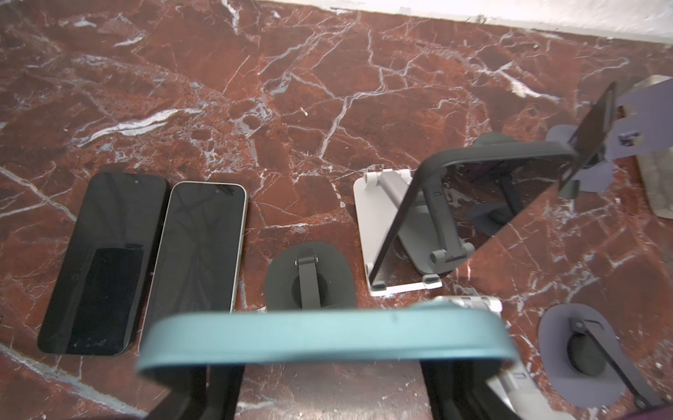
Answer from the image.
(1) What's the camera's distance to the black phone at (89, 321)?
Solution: 0.193 meters.
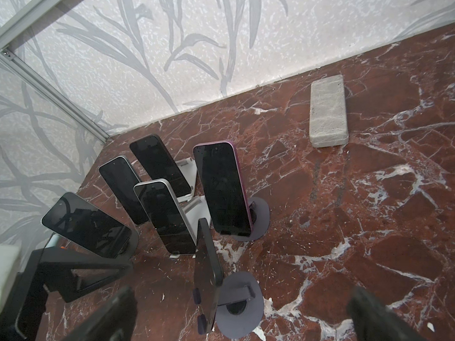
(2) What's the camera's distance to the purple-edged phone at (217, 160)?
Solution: 0.311 meters.
